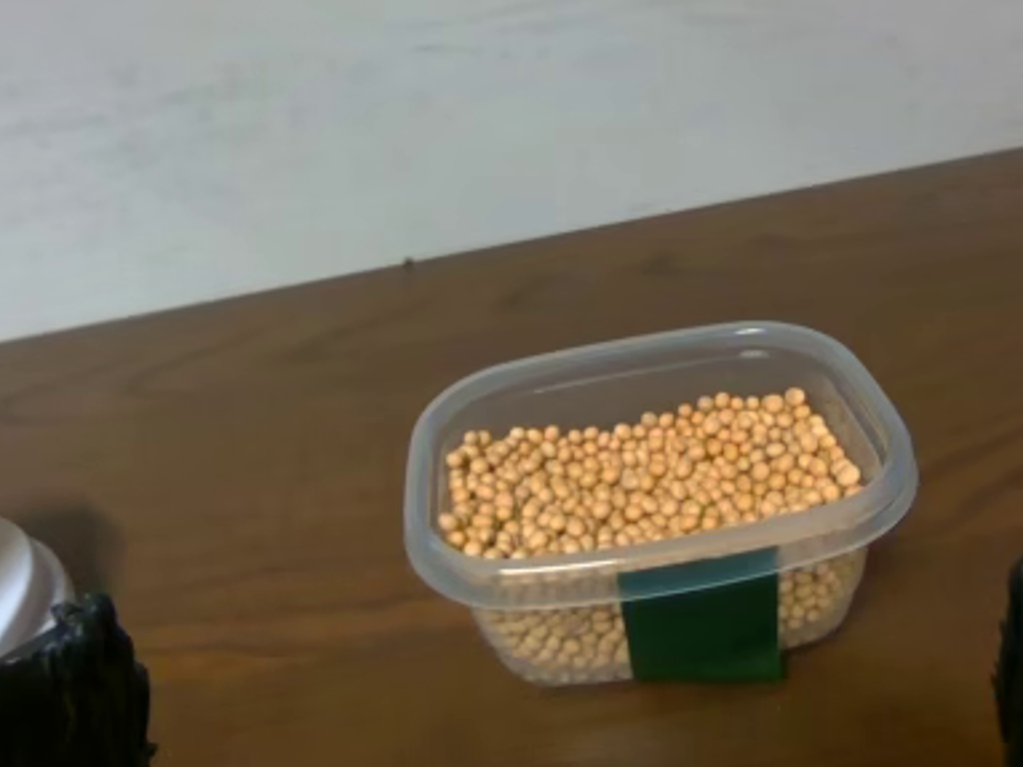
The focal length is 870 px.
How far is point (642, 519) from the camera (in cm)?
29.6
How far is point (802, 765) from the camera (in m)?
0.257
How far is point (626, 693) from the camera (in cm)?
28.8
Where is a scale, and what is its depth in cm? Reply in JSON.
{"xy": [12, 581], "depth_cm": 33.0}
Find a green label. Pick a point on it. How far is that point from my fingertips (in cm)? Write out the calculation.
Where the fingertips would meet: pixel (545, 683), depth: about 9.5 cm
Green label: pixel (701, 632), depth: about 26.5 cm
Ahead = object depth - fingertip depth = 26.5 - 9.5 = 17.0 cm
Right of the fingertips: about 4.7 cm
Down from the fingertips: about 4.7 cm
Total distance = sqrt(ahead^2 + right^2 + down^2) = sqrt(17.0^2 + 4.7^2 + 4.7^2) = 18.3 cm
